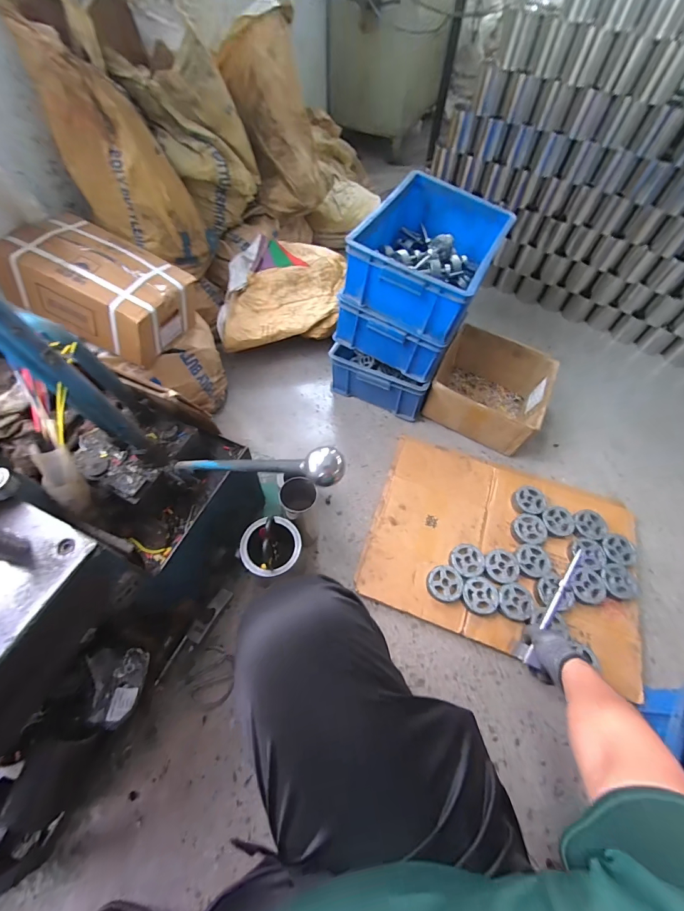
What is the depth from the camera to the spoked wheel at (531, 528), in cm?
92.1
